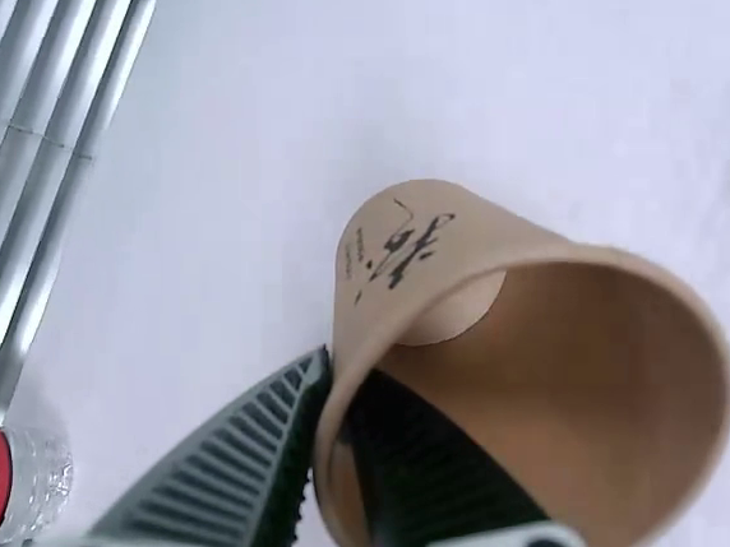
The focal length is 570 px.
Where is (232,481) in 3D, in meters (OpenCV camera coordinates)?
(-0.021, 0.033, 0.092)

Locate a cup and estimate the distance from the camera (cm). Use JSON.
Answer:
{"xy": [530, 339], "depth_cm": 17.4}

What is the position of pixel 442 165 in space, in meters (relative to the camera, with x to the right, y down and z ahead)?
(0.034, -0.048, 0.252)

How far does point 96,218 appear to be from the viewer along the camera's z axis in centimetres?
42.4

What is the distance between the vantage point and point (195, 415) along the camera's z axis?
314 mm

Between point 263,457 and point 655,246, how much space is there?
157 mm

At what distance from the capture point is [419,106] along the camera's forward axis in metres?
0.267

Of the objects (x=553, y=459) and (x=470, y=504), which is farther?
(x=553, y=459)

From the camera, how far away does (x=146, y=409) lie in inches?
13.46

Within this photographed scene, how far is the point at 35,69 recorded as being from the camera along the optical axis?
18.40 inches

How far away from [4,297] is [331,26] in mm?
377

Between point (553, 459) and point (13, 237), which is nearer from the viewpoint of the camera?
point (553, 459)

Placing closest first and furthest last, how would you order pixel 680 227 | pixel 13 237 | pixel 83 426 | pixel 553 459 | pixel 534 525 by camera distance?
pixel 534 525 < pixel 553 459 < pixel 680 227 < pixel 83 426 < pixel 13 237

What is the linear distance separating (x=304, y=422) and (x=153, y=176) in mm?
311

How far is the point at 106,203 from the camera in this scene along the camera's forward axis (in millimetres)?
420

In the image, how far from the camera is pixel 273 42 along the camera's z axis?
33.6 cm

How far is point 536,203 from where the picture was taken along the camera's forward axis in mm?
224
